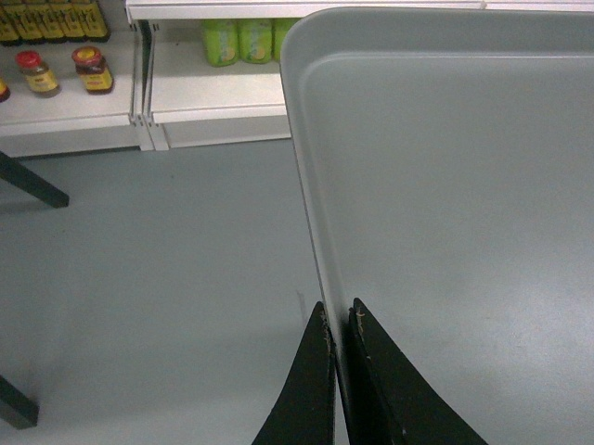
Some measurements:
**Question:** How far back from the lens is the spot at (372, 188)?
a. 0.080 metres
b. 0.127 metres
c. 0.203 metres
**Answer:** b

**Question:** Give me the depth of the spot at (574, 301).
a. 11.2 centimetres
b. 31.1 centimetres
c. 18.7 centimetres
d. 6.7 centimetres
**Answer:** a

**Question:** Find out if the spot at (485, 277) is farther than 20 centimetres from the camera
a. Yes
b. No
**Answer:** b

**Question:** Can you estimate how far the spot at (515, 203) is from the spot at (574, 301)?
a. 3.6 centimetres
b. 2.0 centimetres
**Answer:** a

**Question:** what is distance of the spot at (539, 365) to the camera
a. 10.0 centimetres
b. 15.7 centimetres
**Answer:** a

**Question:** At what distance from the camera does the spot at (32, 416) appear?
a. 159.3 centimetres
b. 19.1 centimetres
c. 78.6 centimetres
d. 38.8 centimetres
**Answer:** c

